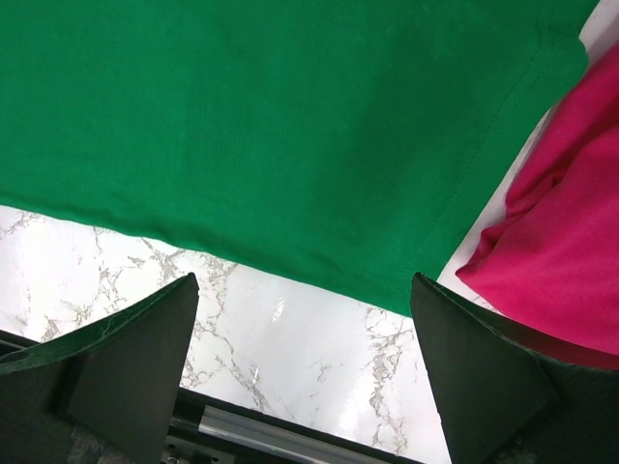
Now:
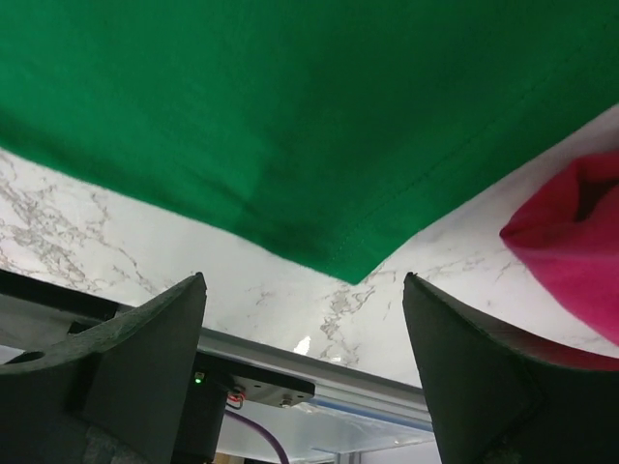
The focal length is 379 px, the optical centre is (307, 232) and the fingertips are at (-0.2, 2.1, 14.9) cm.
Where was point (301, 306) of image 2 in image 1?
[351, 378]
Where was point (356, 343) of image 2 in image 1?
[400, 418]
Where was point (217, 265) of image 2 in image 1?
[290, 342]
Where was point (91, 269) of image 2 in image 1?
[199, 361]
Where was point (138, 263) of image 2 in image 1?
[235, 350]
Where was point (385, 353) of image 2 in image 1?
[426, 427]
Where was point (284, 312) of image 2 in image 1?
[339, 387]
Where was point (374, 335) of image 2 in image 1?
[413, 405]
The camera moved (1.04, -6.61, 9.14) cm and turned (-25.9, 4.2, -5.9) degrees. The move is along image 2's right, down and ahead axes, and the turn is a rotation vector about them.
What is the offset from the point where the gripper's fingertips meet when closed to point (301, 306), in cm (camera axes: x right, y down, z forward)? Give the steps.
Match in image 1: (351, 378)
Lens distortion: small
Without the rotation = (351, 378) rotated by (25.9, -4.2, 5.9) degrees = (315, 202)
Parallax in y = 202 - 306 = -104 px
Pixels from centre = 202 - 232 = -30 px
Depth = (focal length * move down - pixels from centre * move ahead) / parallax = (379 * (-6.61) - (-30) * 9.14) / (-104) = (-2505.19 - (-274.2)) / (-104) = -2230.99 / (-104) = 21.5 cm
Right of the camera = (x - centre x) * depth / focal length = (301 - 307) * 21.5 / 379 = -0.3 cm
Down from the camera = (y - centre y) * depth / focal length = (306 - 232) * 21.5 / 379 = 4.2 cm
From the fingertips = (right, down, depth) - fingertips = (-0.3, 4.2, 21.5) - (-0.2, 2.1, 14.9) = (-0.1, 2.1, 6.6) cm
Would the fingertips close on that exact spot? no
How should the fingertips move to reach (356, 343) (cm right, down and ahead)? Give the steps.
Match in image 1: (400, 418)
Lens distortion: small
Without the rotation = (400, 418) rotated by (25.9, -4.2, 5.9) degrees = (354, 239)
Parallax in y = 239 - 343 = -104 px
Pixels from centre = 239 - 232 = 7 px
Depth = (focal length * move down - pixels from centre * move ahead) / parallax = (379 * (-6.61) - 7 * 9.14) / (-104) = (-2505.19 - 63.98) / (-104) = -2569.17 / (-104) = 24.7 cm
Right of the camera = (x - centre x) * depth / focal length = (356 - 307) * 24.7 / 379 = 3.2 cm
Down from the camera = (y - centre y) * depth / focal length = (343 - 232) * 24.7 / 379 = 7.2 cm
From the fingertips = (right, down, depth) - fingertips = (3.2, 7.2, 24.7) - (-0.2, 2.1, 14.9) = (3.4, 5.1, 9.8) cm
Would the fingertips close on that exact spot? no
